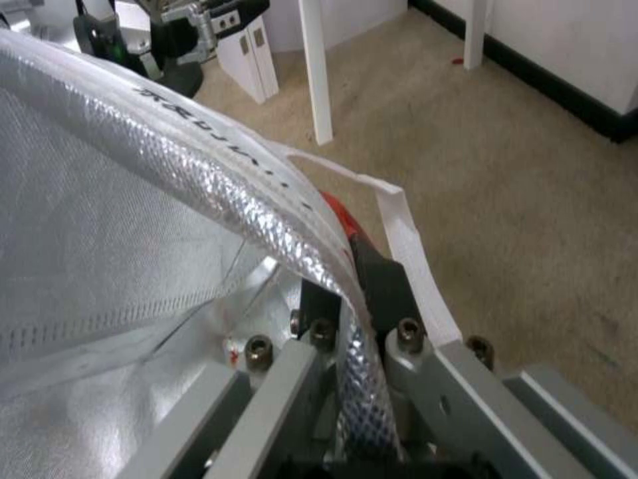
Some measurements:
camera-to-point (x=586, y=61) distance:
75.4 centimeters
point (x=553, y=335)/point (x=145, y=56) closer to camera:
point (x=145, y=56)
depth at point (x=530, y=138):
80.5 centimeters
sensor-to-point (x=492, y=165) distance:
78.6 centimeters
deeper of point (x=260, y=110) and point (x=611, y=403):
point (x=260, y=110)
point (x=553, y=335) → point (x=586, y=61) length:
53.7 centimeters
